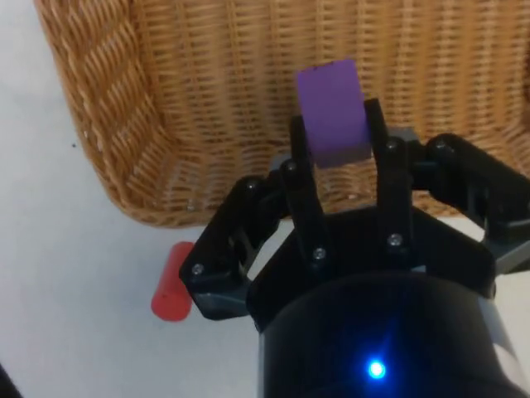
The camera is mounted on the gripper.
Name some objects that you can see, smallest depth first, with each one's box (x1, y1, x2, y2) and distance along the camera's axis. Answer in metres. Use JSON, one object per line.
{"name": "wicker basket", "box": [36, 0, 530, 226], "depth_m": 0.335}
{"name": "red cylinder", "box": [152, 242, 194, 322], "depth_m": 0.365}

